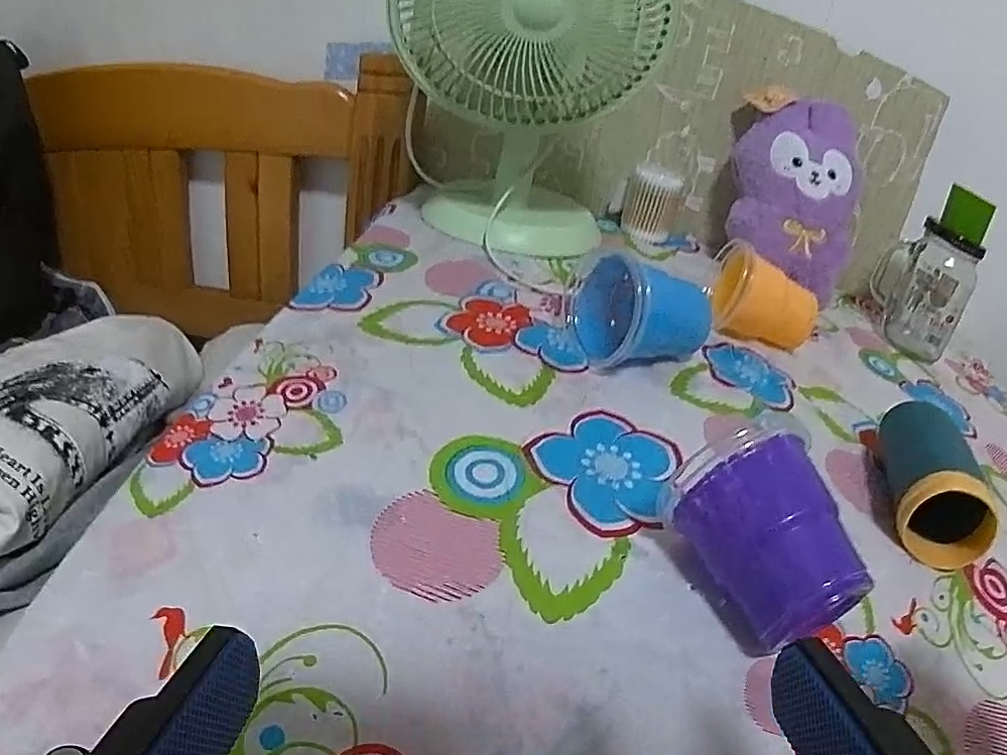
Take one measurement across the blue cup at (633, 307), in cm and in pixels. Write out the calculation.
Physical size ≈ 9.3 cm
Edge pixels: (572, 316), (709, 297)
Apparent size = sqrt((709 - 572)^2 + (316 - 297)^2) = 138 px
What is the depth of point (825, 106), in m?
0.512
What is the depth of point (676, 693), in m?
0.219
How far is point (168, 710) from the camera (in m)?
0.078
